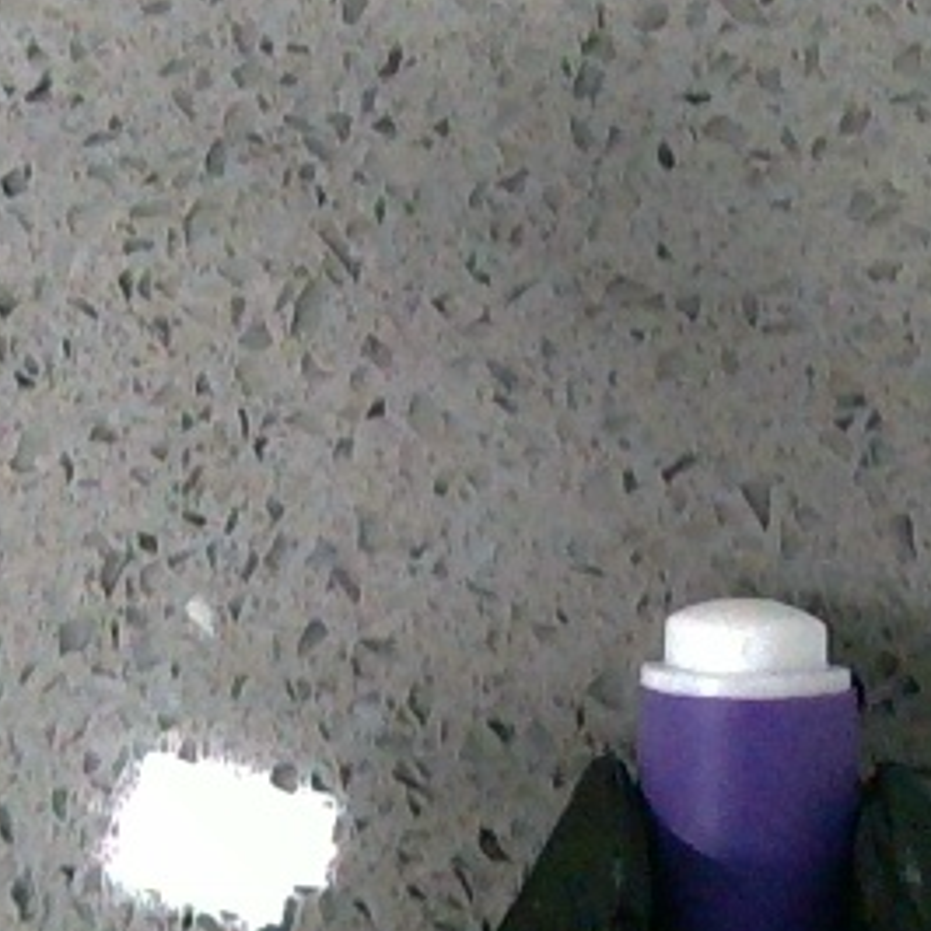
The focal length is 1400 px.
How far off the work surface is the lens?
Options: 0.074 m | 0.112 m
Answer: 0.112 m
